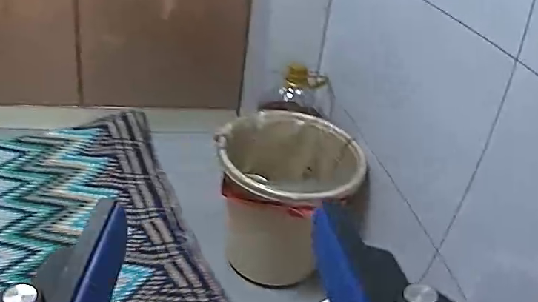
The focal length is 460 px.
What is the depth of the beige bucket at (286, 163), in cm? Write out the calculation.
Physical span ≈ 34.6 cm
Edges: (287, 111), (303, 279)
Span in the image = √((303 - 287)² + (279 - 111)²) = 169 px
Depth = focal length × physical span / span in the image = 460 × 34.6 / 169 = 94.2 cm
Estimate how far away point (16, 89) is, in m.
1.20
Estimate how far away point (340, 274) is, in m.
0.09
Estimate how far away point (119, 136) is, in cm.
44.5
